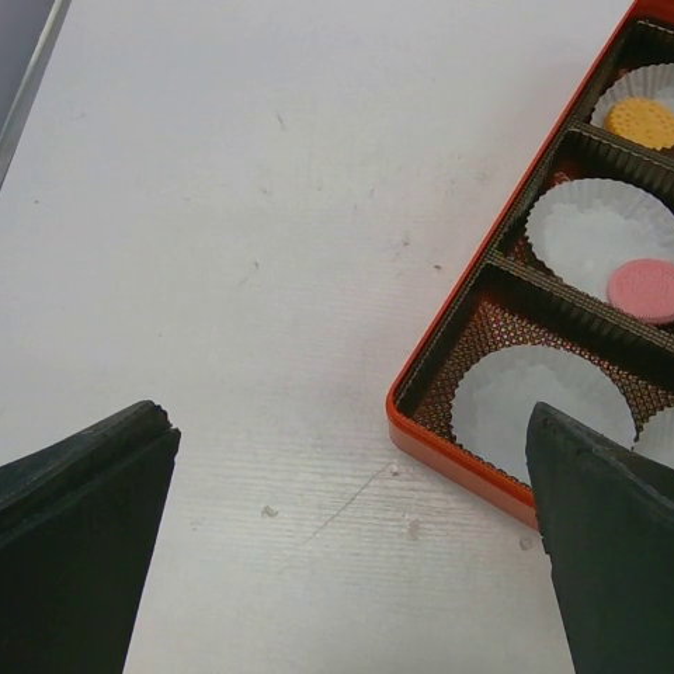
Euclidean distance to the pink round cookie located at (650,291) from fingertips - 26.0cm
Euclidean distance to the orange-yellow cookie located at (642,120) from fingertips - 34.1cm
